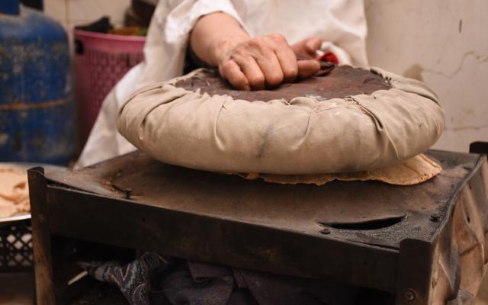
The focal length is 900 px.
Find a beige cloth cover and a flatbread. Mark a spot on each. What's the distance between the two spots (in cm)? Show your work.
Beige cloth cover: at (282, 130), depth ~ 108.2 cm
Flatbread: at (386, 174), depth ~ 117.7 cm
Offset in the image plane ~ 15.0 cm
Depth offset = 117.7 - 108.2 = 9.5 cm
Total distance = sqrt(offset in the image plane**2 + depth offset**2) = sqrt(15.0**2 + 9.5**2) = 17.8 cm
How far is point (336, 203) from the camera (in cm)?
112.5
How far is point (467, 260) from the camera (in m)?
1.209
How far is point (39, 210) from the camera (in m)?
1.192
